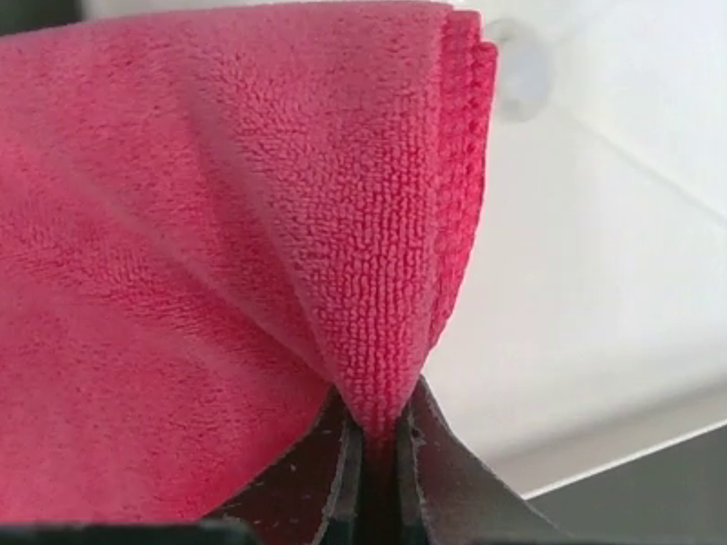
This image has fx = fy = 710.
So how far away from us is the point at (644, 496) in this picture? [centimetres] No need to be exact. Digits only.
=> 33
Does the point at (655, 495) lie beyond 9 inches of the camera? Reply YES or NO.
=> YES.
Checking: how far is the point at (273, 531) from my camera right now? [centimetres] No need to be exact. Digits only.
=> 7
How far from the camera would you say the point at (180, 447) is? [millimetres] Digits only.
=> 160
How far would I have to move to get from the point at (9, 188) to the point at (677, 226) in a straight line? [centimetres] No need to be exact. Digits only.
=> 25
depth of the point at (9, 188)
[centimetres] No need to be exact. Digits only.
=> 16
